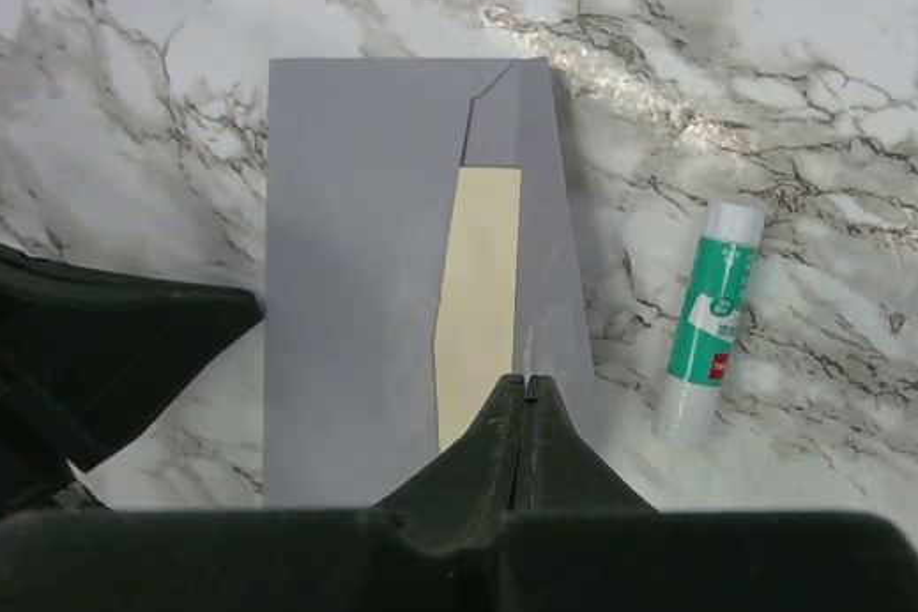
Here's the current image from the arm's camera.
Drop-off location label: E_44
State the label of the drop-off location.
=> E_44
Give an estimate of the overall length of the green-and-white glue stick seen at (x=708, y=322). (Unit: cm) Answer in JSON.
=> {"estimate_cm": 8.2}
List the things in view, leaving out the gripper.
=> glue stick, grey board, cream-coloured strip
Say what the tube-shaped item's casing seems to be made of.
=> plastic
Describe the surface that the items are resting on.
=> The items are on a white and grey marble-patterned surface with dark veins.
Judging by the image, how wide do you think the green-and-white glue stick seen at (x=708, y=322) is (cm)? Answer in JSON.
=> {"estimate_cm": 1.8}
